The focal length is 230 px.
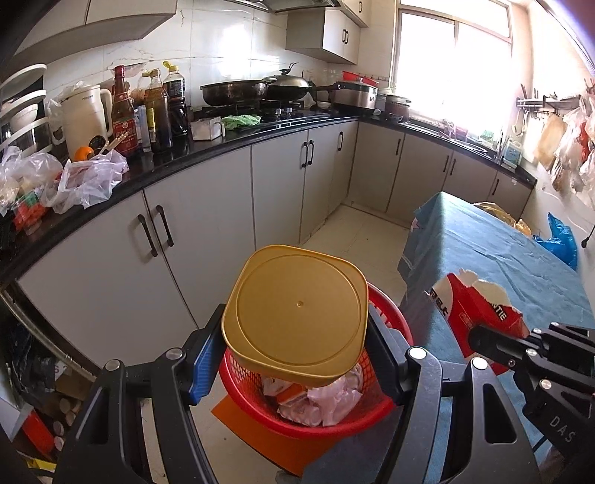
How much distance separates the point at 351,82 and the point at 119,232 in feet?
5.410

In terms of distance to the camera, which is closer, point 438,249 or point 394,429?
point 394,429

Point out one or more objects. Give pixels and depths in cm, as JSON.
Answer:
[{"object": "gold plastic container", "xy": [296, 313], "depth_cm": 9.7}]

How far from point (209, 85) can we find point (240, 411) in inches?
40.40

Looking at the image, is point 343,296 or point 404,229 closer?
point 343,296

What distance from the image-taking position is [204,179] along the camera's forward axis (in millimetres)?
588

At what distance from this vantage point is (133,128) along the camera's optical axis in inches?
17.65

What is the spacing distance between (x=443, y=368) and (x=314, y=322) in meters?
0.058

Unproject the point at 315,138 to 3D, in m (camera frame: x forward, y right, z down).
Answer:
(1.032, 0.096, -0.535)

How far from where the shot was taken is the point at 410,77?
4.801ft

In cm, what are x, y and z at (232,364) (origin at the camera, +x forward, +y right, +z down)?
(20.8, -6.5, 12.1)

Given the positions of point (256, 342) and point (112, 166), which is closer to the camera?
point (256, 342)

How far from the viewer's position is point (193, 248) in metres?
0.655

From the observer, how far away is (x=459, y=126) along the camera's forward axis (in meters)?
1.420

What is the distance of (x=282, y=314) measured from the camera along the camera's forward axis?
96 millimetres

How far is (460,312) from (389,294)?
3.822ft

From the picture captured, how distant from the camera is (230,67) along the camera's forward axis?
37.80 inches

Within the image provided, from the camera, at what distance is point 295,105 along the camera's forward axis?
3.646 ft
